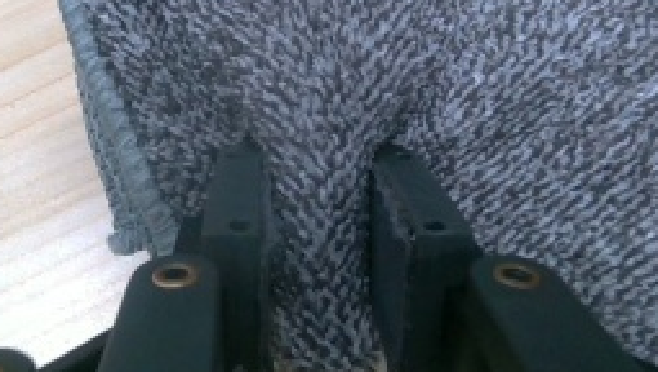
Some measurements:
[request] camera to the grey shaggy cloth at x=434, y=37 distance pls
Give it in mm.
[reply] Roughly 107 millimeters
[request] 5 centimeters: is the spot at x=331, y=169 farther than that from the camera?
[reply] Yes
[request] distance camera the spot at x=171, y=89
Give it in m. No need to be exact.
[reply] Roughly 0.10 meters
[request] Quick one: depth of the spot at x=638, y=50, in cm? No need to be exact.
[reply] Roughly 11 centimeters
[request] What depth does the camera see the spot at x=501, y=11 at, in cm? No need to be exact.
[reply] Roughly 11 centimeters
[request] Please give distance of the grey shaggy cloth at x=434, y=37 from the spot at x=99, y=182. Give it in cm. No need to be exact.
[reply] Roughly 10 centimeters
